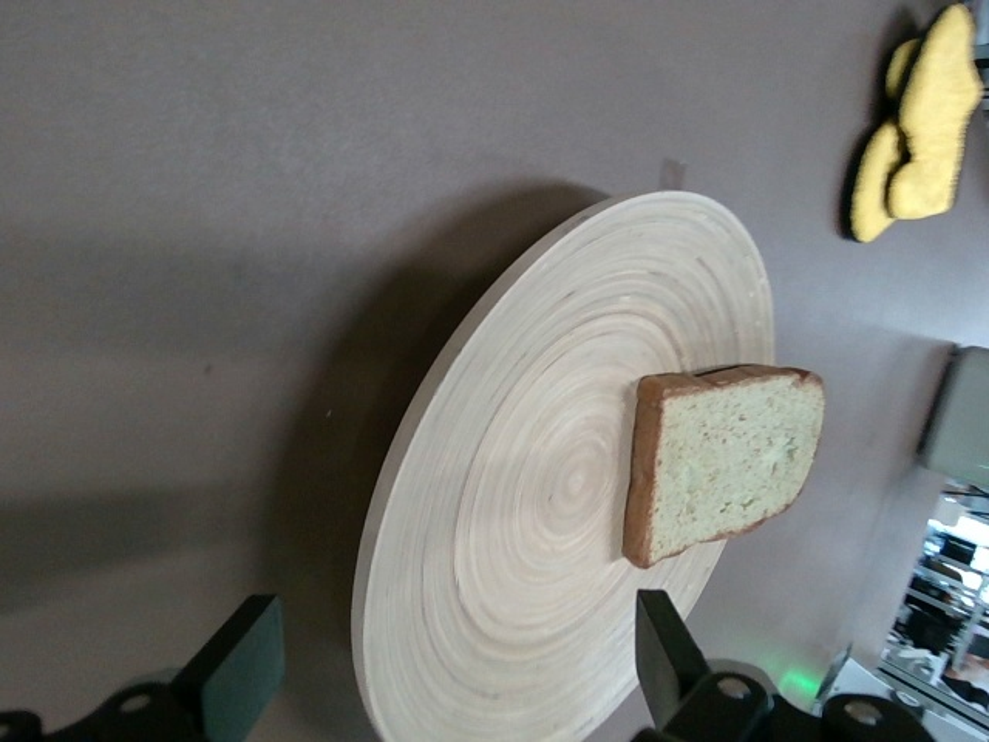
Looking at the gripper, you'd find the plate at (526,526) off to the right in this shot.
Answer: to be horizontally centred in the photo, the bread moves left.
